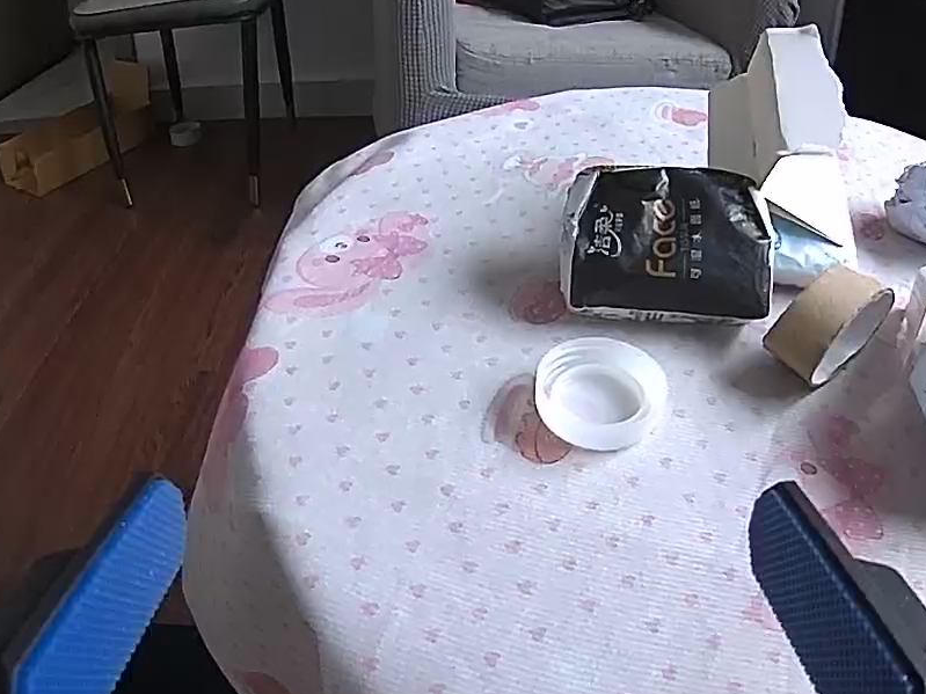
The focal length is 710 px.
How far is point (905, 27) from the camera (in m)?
1.327
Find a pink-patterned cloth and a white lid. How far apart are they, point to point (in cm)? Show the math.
Pink-patterned cloth: at (534, 662), depth ≈ 14.6 cm
White lid: at (598, 391), depth ≈ 21.4 cm
Gap across the image ≈ 5.9 cm
Depth gap = 21.4 − 14.6 = 6.8 cm
Total distance = √(gap across the image² + depth gap²) = √(5.9² + 6.8²) = 9.0 cm
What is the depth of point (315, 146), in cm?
163.0
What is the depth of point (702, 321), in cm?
24.5
